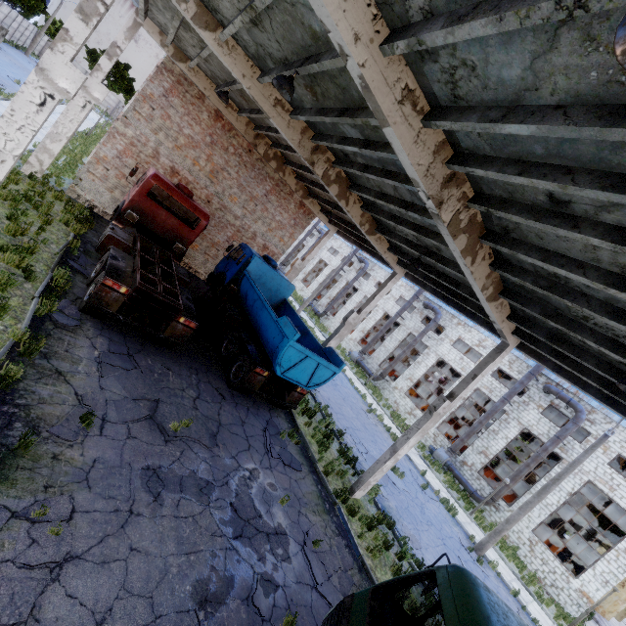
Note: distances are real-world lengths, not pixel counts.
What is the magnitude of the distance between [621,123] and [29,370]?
945 cm

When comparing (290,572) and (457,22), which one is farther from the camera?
(290,572)

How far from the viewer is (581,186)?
155 inches

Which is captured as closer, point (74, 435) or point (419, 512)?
point (74, 435)

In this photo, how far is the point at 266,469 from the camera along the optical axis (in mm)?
8953

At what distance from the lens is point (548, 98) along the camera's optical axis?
3.54m

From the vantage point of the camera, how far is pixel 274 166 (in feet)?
55.6

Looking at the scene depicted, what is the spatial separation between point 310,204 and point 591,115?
16.6 metres

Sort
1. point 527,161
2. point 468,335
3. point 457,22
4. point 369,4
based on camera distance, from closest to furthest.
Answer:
point 457,22, point 369,4, point 527,161, point 468,335

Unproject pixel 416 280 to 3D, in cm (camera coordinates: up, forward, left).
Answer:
(154, 1470, -485)

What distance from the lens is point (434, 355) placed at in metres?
31.3

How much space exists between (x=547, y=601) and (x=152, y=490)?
2278 centimetres

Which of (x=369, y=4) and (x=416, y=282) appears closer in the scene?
(x=369, y=4)

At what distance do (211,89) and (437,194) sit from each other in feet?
43.6

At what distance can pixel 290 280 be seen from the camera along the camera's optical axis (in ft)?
68.8

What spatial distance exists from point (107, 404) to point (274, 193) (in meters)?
14.9

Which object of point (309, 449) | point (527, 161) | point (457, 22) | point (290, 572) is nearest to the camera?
point (457, 22)

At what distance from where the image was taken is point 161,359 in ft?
31.0

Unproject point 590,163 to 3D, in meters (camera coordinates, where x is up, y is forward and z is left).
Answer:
(1.86, 3.91, -3.46)

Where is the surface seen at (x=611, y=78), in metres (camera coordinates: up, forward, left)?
(2.20, 2.93, -2.80)

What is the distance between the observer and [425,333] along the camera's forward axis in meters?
31.8

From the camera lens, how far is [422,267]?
12.2 m

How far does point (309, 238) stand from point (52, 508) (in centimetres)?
5458
